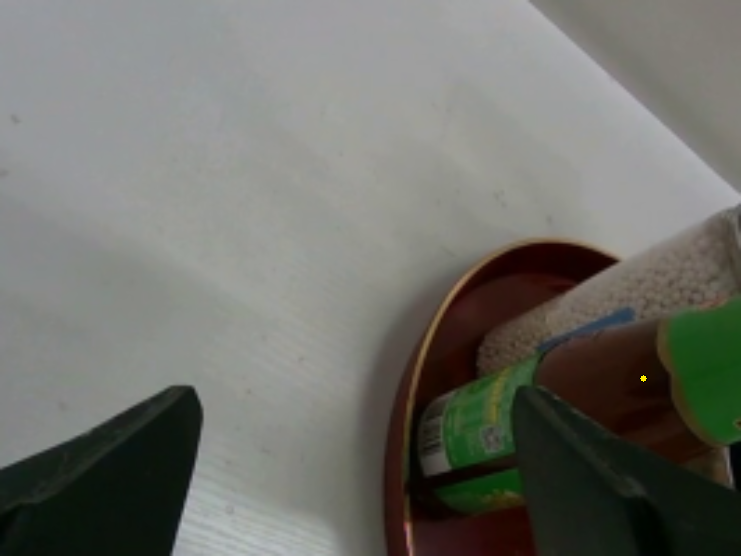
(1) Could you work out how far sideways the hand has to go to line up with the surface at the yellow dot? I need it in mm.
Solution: right by 82 mm
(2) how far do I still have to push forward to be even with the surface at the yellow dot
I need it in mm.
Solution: 28 mm
